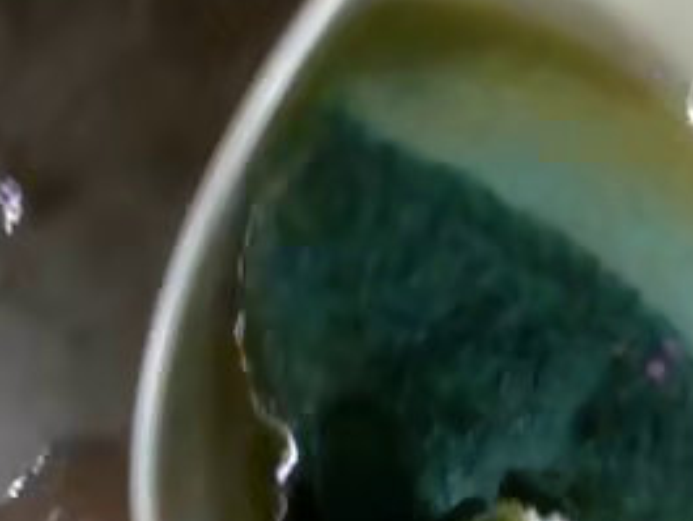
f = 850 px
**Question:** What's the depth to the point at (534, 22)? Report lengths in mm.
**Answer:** 77

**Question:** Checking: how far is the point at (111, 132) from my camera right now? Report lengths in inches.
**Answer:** 3.3

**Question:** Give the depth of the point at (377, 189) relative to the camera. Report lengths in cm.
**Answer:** 7.7

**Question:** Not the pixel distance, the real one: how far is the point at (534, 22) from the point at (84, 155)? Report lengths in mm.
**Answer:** 45

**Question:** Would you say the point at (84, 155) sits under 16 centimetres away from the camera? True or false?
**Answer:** true

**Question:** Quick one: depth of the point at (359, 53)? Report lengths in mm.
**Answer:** 76

